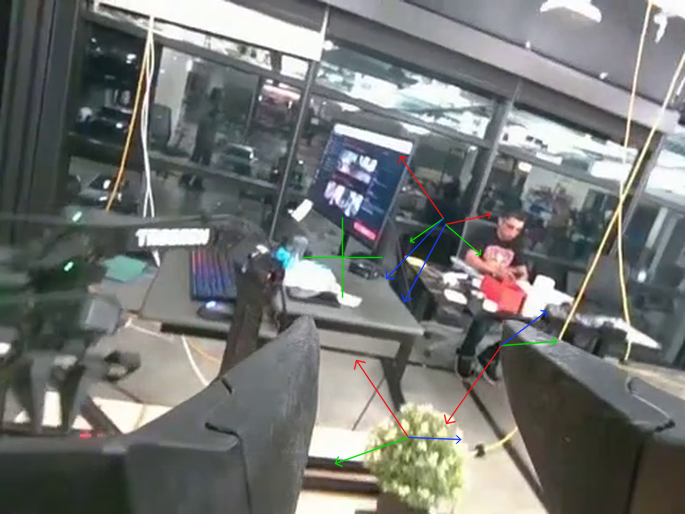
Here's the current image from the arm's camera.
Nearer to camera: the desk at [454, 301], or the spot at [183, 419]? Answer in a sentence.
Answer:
The spot at [183, 419] is the nearer one.
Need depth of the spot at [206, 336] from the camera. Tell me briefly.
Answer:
1.24 m from the camera.
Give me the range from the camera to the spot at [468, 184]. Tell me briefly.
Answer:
Maybe 3.79 m.
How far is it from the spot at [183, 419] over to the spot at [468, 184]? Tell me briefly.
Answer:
Close to 3.93 m.
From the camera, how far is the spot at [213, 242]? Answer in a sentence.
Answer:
That's 0.67 m.
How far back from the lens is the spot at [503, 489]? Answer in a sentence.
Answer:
Its depth is about 2.30 m.
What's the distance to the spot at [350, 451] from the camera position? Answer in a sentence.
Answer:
I'd estimate 0.97 m.
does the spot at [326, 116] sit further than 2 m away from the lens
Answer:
yes
